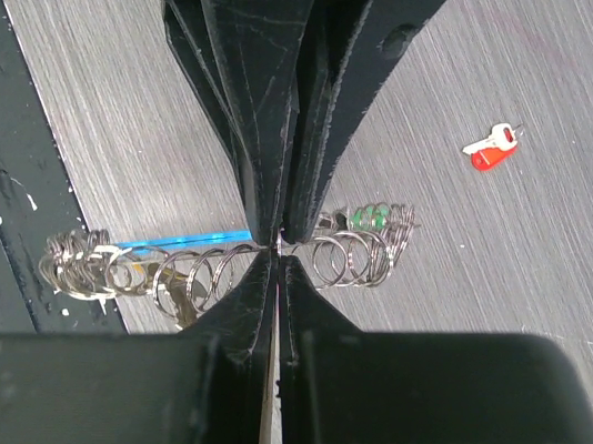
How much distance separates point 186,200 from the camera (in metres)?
0.35

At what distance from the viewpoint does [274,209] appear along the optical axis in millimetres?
128

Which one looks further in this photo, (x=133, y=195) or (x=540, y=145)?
(x=540, y=145)

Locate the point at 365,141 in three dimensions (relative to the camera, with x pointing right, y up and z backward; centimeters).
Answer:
(5.9, 6.9, -37.4)

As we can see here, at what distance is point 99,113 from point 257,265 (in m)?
0.27

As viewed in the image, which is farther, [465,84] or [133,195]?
[465,84]

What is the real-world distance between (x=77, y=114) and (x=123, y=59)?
0.06 meters

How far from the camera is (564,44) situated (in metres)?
0.41

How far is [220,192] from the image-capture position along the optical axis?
35.0 cm

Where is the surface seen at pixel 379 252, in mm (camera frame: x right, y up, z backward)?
(32, -12, -172)

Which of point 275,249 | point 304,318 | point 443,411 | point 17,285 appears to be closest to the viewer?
point 443,411

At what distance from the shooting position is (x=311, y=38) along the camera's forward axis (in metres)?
0.09

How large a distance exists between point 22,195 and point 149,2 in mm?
183

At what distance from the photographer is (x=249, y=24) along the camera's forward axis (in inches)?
3.00

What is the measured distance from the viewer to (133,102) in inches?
13.37

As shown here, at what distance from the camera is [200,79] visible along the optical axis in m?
0.14

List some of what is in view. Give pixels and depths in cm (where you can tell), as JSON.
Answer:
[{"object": "light-blue strip", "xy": [183, 240]}, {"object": "red-capped key", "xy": [492, 148], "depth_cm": 39.1}, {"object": "keyring", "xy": [355, 250]}]

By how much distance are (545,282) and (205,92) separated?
1.246ft
